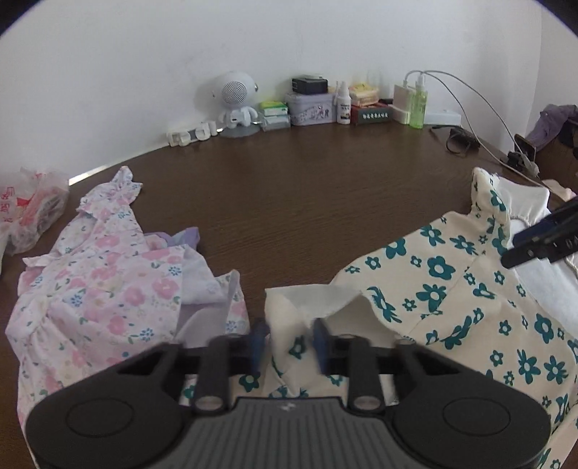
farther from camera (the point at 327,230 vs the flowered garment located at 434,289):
the point at 327,230
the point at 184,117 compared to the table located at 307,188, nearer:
the table located at 307,188
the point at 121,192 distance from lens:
0.35 m
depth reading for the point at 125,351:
0.14 m
